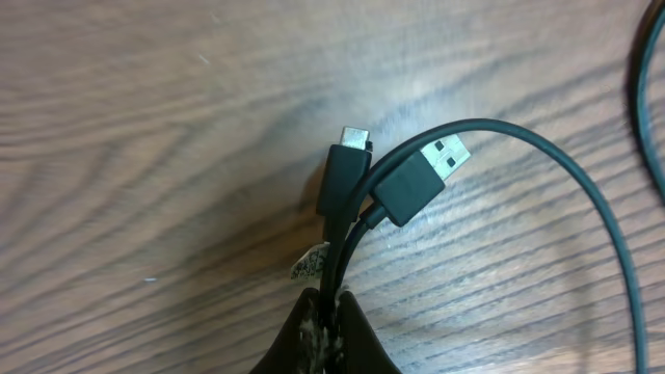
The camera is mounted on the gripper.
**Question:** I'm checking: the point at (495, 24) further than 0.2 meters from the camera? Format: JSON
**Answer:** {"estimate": false}

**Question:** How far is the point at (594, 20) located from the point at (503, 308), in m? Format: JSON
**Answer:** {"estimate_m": 0.121}

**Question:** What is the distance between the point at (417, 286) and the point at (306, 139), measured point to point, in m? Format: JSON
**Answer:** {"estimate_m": 0.072}

